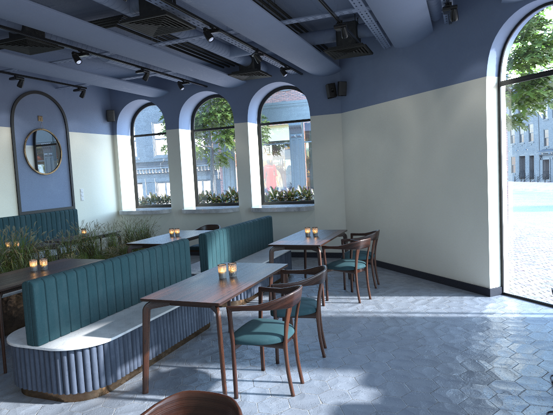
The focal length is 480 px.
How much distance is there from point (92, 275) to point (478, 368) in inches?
131

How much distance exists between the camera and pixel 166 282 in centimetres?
517

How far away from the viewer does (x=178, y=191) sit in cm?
1018

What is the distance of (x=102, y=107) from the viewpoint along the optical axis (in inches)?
409

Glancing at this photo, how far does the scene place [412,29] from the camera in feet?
20.0

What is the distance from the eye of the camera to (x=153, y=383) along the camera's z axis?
3929 mm

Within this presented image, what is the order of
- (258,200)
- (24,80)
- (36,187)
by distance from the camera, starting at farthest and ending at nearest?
(258,200), (36,187), (24,80)

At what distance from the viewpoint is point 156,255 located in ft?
16.5

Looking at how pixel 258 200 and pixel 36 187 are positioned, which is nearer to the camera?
pixel 36 187

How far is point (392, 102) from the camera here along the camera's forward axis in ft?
24.2

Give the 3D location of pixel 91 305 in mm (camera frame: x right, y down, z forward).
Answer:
(-1598, 842, 4139)

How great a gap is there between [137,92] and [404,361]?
24.7ft

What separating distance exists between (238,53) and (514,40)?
4042 mm

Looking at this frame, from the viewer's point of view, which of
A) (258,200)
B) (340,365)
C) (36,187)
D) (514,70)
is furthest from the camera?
(258,200)

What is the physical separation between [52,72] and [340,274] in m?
5.49

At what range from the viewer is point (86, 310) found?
408 cm

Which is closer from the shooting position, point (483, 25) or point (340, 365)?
point (340, 365)

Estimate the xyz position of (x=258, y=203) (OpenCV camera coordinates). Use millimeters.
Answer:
(-373, -83, 9868)

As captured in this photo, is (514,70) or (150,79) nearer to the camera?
(514,70)

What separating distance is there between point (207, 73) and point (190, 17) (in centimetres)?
271

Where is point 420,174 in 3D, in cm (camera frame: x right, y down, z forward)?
(208, -47, 692)

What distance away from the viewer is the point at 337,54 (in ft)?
23.7

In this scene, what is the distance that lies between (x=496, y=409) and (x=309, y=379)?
4.49ft
